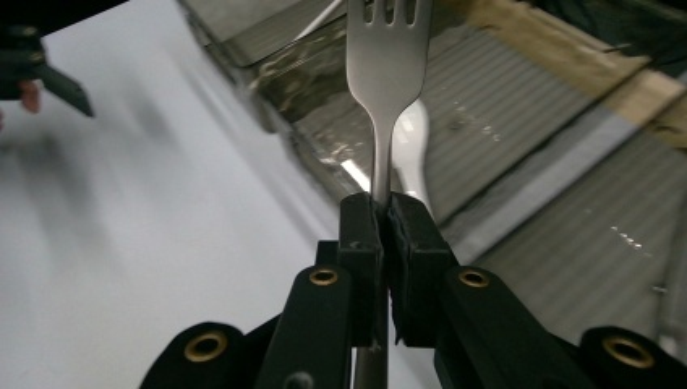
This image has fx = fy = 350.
### How far apart are the spot at pixel (360, 200) and the spot at pixel (101, 365) in real space, point to point? Answer in a sentence.
A string stretched from the spot at pixel (360, 200) to the spot at pixel (101, 365) would measure 244 millimeters.

### What's the range from the camera to the spot at pixel (326, 138)? Answer in a sentence.
In camera coordinates, the spot at pixel (326, 138) has a depth of 307 millimeters.

### Find the fork and give the pixel. If something is missing from the image, reply "None".
(386, 73)

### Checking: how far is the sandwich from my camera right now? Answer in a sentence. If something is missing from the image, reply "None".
None

